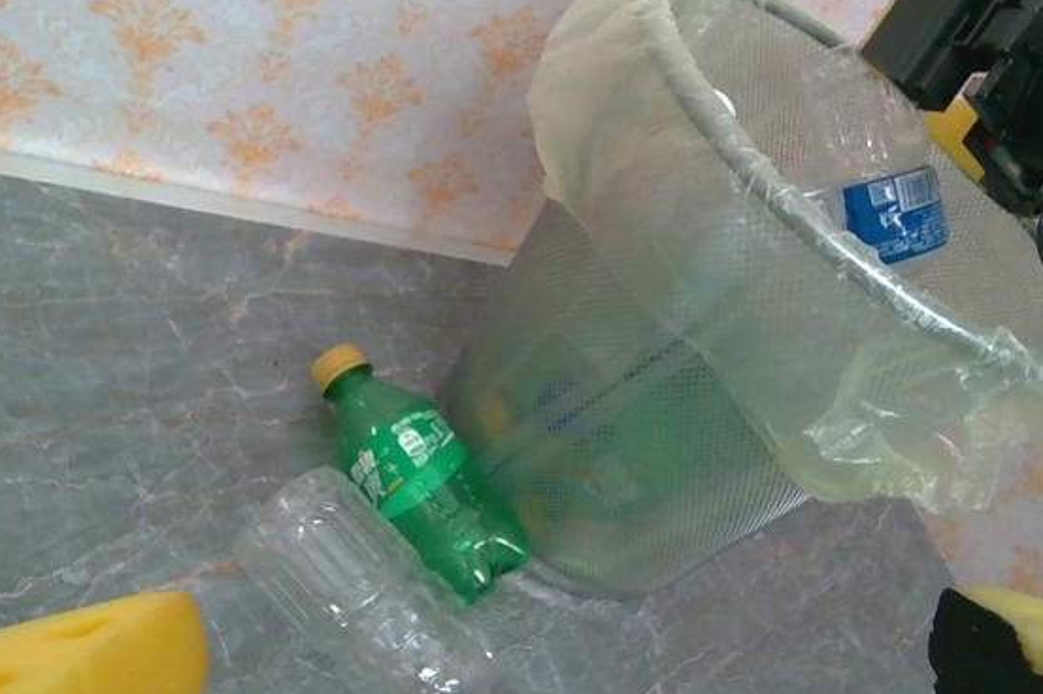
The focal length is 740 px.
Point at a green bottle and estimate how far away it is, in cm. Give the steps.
Position in the image: (421, 493)
Edge pixels: (322, 354), (498, 576)
Size in the image = sqrt((498 - 322)**2 + (576 - 354)**2) = 283 px
Actual size ~ 15.8 cm
Depth = focal length * actual size / size in the image = 740 * 15.8 / 283 = 41.3 cm
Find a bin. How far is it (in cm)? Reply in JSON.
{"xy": [676, 429], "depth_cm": 32.8}
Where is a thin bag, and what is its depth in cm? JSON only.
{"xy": [959, 410], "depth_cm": 27.3}
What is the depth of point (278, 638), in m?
0.353
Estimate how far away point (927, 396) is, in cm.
27.0
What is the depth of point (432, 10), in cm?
47.6
